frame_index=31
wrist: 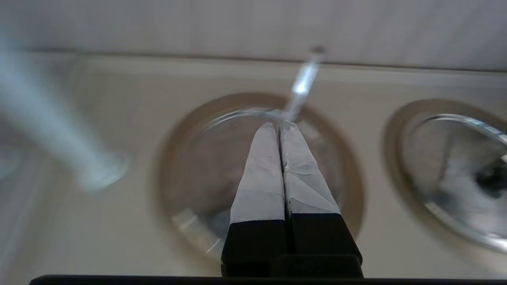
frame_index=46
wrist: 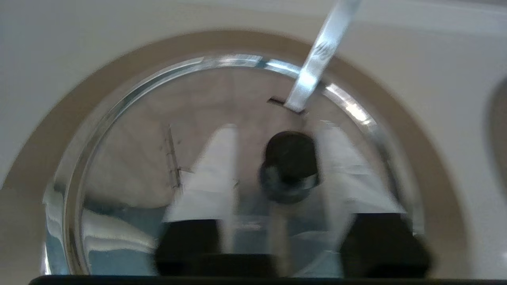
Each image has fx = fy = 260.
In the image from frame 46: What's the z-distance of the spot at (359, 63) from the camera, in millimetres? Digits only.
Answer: 252
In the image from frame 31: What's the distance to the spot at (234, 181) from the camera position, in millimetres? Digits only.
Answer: 371
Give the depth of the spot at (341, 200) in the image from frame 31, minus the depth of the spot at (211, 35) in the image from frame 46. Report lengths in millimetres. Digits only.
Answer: 117
